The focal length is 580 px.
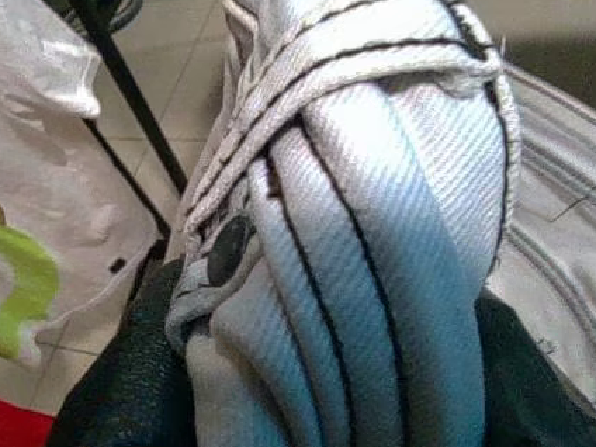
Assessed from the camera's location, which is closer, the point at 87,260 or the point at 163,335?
the point at 163,335

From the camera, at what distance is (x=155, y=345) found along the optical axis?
6.4 centimetres

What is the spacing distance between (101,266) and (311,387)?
2.814 ft

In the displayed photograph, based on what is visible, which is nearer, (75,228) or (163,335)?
(163,335)

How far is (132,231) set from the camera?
0.88 m

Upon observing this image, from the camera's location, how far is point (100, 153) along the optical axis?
2.490 ft

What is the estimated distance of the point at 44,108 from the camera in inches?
24.55

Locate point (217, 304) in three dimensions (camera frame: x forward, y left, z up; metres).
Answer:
(0.063, 0.009, -0.009)

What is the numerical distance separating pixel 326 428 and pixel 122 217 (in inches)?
32.81

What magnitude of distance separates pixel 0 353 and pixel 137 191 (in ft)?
1.08

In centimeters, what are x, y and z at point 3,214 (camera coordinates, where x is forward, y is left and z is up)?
(70.0, 37.4, 1.1)

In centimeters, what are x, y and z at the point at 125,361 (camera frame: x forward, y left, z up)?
(6.2, 1.9, -1.6)

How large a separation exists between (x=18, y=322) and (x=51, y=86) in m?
0.38

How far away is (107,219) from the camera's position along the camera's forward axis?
0.82 m

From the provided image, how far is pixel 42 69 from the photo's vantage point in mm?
596

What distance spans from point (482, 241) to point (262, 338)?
0.03m

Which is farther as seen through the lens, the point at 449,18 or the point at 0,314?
the point at 0,314

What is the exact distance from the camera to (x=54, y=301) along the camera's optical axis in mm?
827

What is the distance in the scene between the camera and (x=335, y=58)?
6.3 cm

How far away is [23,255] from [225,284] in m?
0.77

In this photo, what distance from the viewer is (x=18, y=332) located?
80.2 centimetres
